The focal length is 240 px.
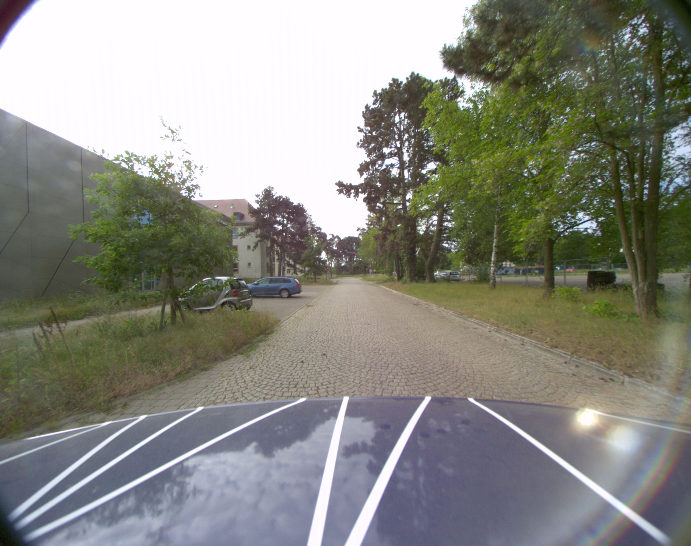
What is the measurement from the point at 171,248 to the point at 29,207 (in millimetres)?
14980

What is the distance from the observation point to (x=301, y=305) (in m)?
13.8

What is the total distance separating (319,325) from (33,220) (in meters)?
17.8

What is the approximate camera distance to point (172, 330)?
6.64 metres

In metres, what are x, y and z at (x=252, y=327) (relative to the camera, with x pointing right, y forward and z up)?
(-2.64, 6.82, -1.46)

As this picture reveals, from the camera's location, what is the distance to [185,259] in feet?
19.3

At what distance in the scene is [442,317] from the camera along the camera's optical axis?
30.3 ft

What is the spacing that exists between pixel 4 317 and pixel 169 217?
302 inches

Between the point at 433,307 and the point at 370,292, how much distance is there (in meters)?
9.89

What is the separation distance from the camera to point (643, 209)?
18.1ft

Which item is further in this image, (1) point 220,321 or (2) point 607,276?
(2) point 607,276

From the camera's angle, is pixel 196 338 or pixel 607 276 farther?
pixel 607 276

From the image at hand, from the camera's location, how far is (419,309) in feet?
36.2

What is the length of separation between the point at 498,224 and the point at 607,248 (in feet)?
17.9

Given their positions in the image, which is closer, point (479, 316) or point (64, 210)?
point (479, 316)

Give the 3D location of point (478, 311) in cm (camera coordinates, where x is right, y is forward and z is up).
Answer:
(462, 853, -126)

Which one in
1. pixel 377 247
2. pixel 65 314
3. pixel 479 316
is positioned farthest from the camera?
pixel 377 247

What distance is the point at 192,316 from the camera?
6.79 meters

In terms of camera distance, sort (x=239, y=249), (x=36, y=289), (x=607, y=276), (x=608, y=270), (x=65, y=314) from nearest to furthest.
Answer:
(x=65, y=314), (x=607, y=276), (x=608, y=270), (x=36, y=289), (x=239, y=249)

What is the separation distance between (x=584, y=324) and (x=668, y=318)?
1.53m

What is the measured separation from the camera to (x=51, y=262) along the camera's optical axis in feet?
46.4

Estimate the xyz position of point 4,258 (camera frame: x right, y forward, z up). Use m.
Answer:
(-17.24, 12.23, 0.88)

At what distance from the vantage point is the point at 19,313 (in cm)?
869
